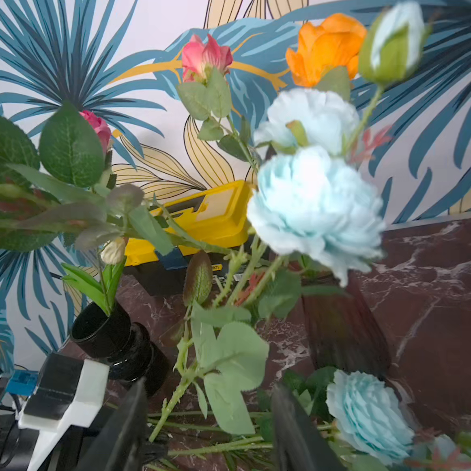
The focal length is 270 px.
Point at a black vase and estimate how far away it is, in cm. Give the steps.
Location: (114, 340)
Endpoints: (83, 309), (160, 386)
Span in pixels = √((160 - 83)² + (386 - 309)²) = 109 px
True span ≈ 20.1 cm
Distance from the camera = focal length · true span / span in pixels = 270 · 20.1 / 109 = 49.8 cm
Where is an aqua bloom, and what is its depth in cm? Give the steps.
Location: (371, 424)
Endpoints: (354, 447), (386, 387)
Span in pixels = √((386 - 354)² + (447 - 387)²) = 68 px
True span ≈ 5.6 cm
Distance from the camera = focal length · true span / span in pixels = 270 · 5.6 / 68 = 22.2 cm
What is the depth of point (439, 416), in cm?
32.2
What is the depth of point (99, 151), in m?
0.147
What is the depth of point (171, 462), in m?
0.420
